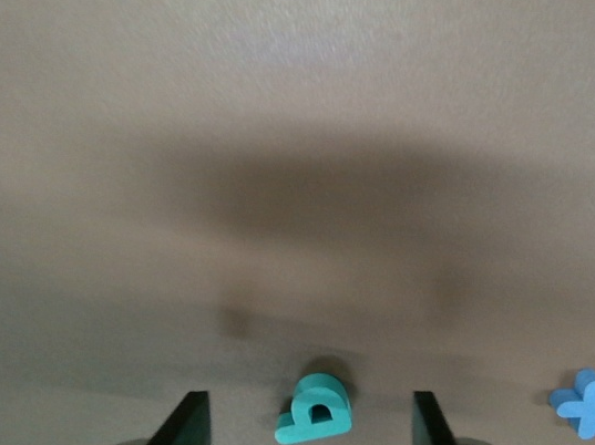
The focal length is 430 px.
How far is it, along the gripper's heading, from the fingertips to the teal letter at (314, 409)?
9 mm
